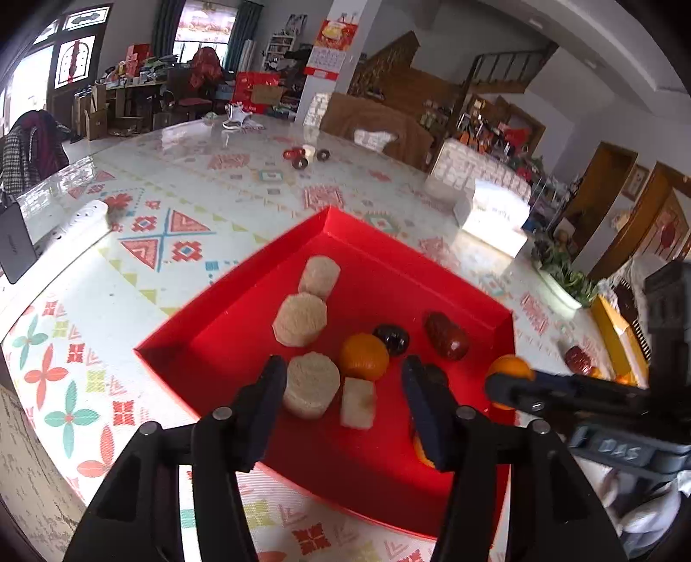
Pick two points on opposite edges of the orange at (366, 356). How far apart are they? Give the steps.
Actual size ≈ 3.3 cm
Opposite edges: (340, 351), (388, 361)
Size in pixels = √((388 − 340)² + (361 − 351)²) = 49 px
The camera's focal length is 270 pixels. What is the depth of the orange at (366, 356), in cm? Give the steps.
Distance from the camera = focal length × actual size ÷ size in pixels = 270 × 3.3 ÷ 49 = 18.2 cm
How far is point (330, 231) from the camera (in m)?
0.292
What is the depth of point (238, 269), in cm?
17.8
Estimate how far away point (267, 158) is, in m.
0.426
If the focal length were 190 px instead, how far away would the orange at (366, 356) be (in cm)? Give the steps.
Distance from the camera = focal length × actual size ÷ size in pixels = 190 × 3.3 ÷ 49 = 12.8 cm
